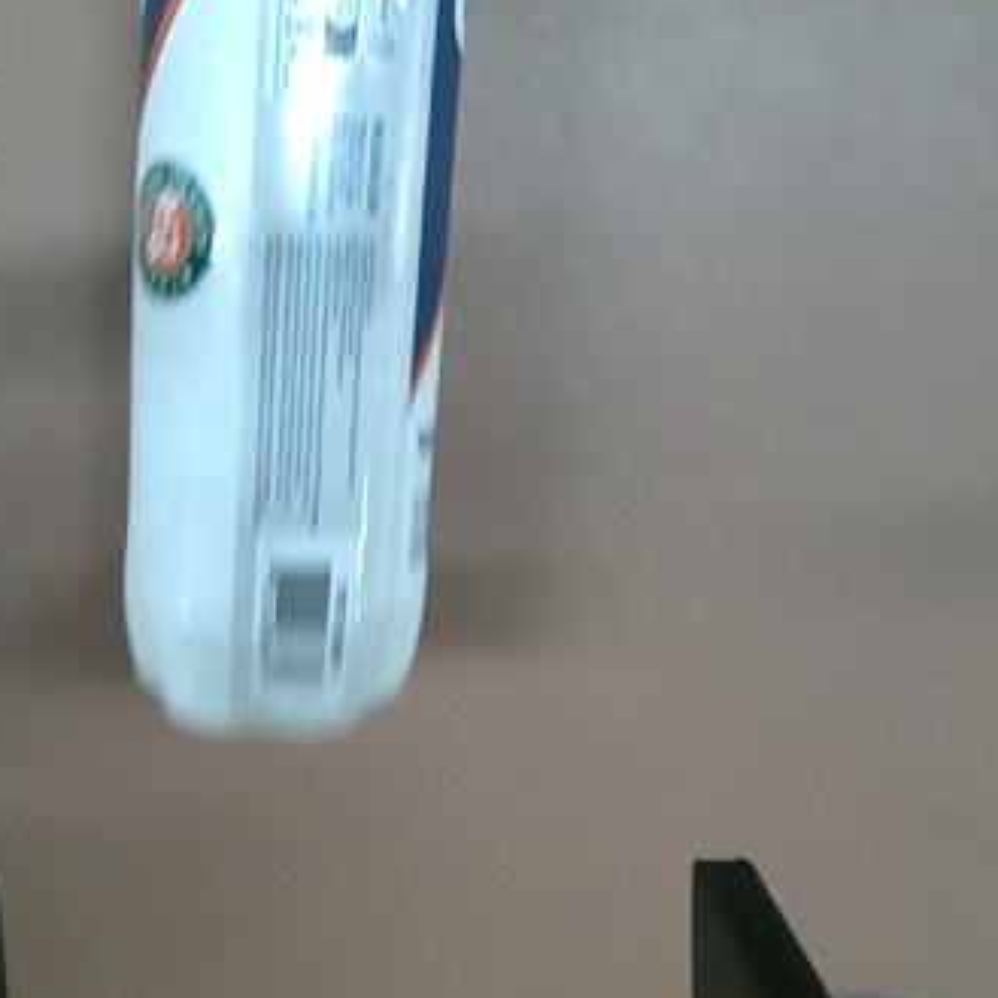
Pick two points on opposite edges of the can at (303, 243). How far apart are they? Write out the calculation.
Physical span ≈ 6.9 cm
Edges: (132, 236), (448, 249)
Span in pixels = √((448 - 132)² + (249 - 236)²) = 316 px
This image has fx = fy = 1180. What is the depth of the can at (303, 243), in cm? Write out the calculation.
Distance from the camera = focal length × physical span / span in pixels = 1180 × 6.9 / 316 = 25.8 cm
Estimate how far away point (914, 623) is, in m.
0.34
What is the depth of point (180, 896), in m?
0.36
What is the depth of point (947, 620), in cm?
34.4
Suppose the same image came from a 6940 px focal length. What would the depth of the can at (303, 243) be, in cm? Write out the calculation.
Distance from the camera = focal length × physical span / span in pixels = 6940 × 6.9 / 316 = 151.5 cm
